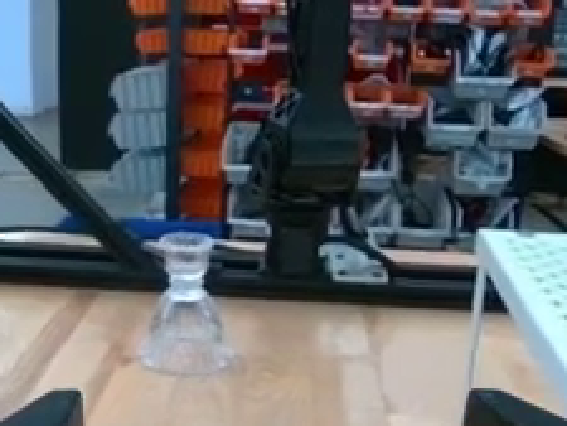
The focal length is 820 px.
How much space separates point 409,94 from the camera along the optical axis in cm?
237.4

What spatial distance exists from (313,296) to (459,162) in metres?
1.692

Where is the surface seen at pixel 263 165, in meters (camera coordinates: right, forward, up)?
(-0.020, 0.714, 0.040)

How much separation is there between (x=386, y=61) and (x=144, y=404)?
1.964 meters

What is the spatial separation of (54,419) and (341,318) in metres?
0.621

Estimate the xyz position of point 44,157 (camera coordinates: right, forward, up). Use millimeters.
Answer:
(-217, 719, 50)

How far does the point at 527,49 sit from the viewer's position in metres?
2.337

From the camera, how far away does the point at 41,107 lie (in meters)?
4.738

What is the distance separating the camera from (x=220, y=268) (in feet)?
2.458

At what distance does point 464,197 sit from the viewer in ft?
7.855

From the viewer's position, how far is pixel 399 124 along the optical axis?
7.792 feet

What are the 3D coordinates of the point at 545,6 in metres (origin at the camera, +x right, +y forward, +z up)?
(0.683, 2.289, 0.541)

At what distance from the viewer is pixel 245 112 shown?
8.268 feet

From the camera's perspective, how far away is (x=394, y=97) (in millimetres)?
2379

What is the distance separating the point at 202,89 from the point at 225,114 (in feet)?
0.640

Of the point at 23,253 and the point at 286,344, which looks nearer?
the point at 286,344

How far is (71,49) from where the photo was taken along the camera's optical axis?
13.267 ft

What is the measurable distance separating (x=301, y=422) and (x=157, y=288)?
0.265 meters

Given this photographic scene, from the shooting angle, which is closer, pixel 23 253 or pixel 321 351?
pixel 321 351

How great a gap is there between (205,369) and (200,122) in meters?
2.290
